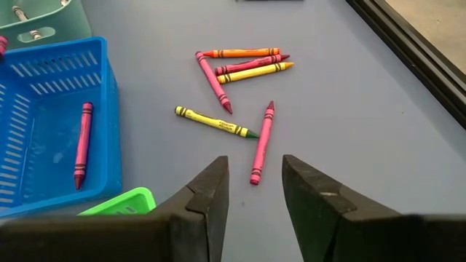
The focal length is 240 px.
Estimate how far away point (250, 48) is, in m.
0.293
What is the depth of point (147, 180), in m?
0.219
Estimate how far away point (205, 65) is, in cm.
27.1
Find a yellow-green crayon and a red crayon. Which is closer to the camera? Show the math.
Yellow-green crayon: pixel (183, 112), depth ≈ 24.4 cm
Red crayon: pixel (272, 59), depth ≈ 27.7 cm
Depths: 24.4 < 27.7
Closer: yellow-green crayon
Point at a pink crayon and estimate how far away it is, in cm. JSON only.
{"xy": [259, 159], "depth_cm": 22.2}
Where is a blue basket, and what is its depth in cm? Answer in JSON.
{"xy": [57, 76], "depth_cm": 24.1}
